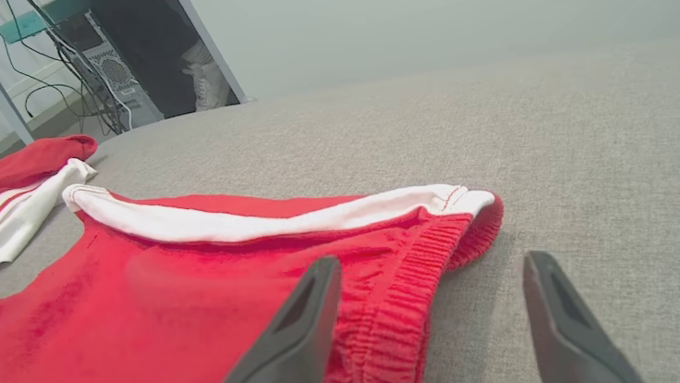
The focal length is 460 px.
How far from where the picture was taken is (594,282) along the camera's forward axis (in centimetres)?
16.3

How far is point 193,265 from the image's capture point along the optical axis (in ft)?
0.820

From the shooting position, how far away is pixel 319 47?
780mm

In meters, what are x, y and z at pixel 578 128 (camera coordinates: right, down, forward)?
(0.136, -0.036, 0.242)

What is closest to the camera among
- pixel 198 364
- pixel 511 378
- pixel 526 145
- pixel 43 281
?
pixel 511 378

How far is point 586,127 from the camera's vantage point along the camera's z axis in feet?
0.790

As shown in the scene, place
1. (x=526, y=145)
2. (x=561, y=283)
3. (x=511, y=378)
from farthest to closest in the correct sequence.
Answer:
(x=526, y=145) > (x=511, y=378) > (x=561, y=283)

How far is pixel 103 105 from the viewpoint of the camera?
4.206 feet

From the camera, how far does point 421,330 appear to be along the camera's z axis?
134 mm

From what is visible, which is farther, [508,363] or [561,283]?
[508,363]

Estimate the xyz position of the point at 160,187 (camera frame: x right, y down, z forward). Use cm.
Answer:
(-14.5, -0.4, 40.8)

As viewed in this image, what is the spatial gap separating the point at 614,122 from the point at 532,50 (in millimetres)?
431

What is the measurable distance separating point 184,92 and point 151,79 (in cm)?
8.3

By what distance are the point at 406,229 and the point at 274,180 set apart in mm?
169

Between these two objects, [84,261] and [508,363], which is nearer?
[508,363]

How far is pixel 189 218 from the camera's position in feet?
0.897

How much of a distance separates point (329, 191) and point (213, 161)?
0.155m

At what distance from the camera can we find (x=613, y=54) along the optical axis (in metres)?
0.309

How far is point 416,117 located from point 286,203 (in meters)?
0.120

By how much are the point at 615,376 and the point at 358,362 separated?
0.083 meters

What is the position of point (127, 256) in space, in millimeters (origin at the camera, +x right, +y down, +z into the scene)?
(-123, 38, 295)

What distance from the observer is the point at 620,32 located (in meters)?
0.546

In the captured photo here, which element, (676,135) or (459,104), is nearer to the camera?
(676,135)
